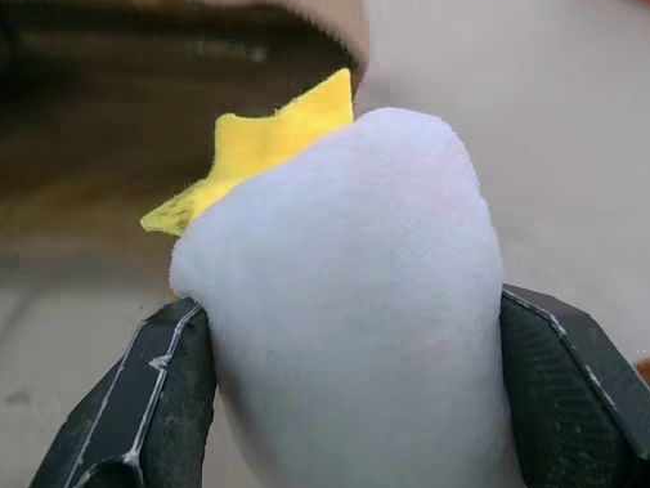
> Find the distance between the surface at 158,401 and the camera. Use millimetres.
Approx. 63 millimeters
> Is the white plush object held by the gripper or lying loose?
Held by the gripper
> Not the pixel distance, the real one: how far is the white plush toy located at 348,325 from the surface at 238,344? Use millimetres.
Approx. 20 millimeters
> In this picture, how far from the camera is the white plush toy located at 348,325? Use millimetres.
Approx. 75 millimeters
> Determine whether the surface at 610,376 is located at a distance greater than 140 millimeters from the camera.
No
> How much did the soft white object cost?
Can't tell from the photo
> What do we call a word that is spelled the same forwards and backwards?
A word that reads the same in both directions is called a palindrome.
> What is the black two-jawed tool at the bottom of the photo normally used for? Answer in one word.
Gripping
